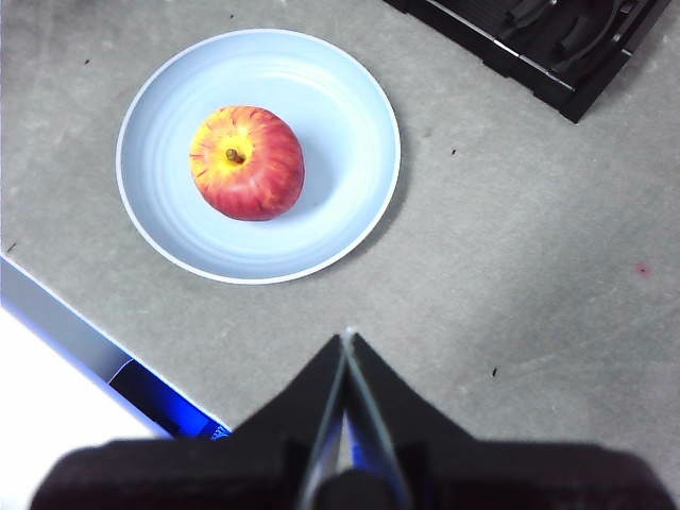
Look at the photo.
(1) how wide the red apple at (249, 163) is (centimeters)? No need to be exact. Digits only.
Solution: 7
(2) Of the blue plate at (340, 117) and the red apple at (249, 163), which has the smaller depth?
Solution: red apple
